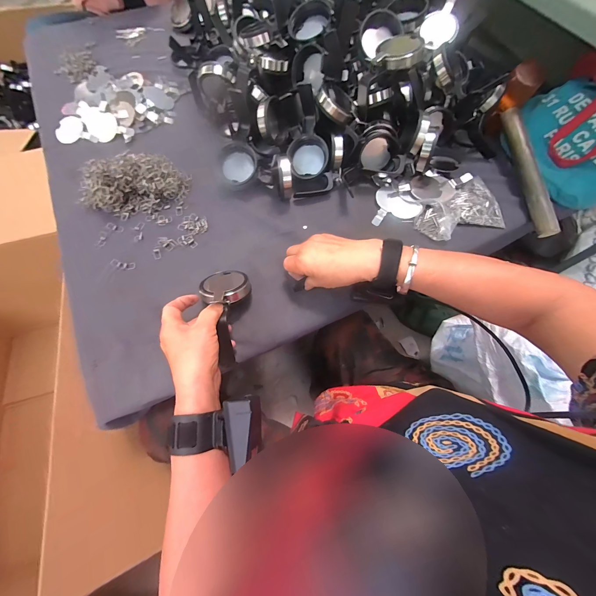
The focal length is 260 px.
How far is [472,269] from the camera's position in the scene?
0.966 ft

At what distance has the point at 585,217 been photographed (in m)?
0.657

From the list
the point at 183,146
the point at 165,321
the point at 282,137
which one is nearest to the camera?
the point at 165,321

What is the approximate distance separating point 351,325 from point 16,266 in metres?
1.154

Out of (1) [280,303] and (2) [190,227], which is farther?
(2) [190,227]

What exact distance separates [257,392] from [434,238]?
632 mm

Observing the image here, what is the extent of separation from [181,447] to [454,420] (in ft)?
0.846

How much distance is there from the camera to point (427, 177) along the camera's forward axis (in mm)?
470

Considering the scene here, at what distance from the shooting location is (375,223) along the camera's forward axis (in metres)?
0.450

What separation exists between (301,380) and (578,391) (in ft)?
2.228

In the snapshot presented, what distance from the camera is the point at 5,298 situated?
85.3 centimetres

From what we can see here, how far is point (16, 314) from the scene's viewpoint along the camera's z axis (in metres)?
0.877

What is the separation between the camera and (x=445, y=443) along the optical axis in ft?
0.746

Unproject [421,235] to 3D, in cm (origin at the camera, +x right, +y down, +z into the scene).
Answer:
(20.8, -10.6, 44.8)

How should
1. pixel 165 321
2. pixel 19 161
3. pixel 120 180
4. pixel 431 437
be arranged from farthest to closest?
pixel 19 161 → pixel 120 180 → pixel 165 321 → pixel 431 437

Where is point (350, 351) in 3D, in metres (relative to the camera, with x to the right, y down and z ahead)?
(0.090, 0.091, 0.451)

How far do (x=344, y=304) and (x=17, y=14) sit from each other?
1.711 metres

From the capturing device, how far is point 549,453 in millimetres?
182

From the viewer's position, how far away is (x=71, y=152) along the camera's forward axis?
20.32 inches

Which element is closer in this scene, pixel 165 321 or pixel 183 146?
pixel 165 321

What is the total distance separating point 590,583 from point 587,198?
1.789 ft

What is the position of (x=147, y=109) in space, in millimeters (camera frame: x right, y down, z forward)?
(-297, -373, 524)
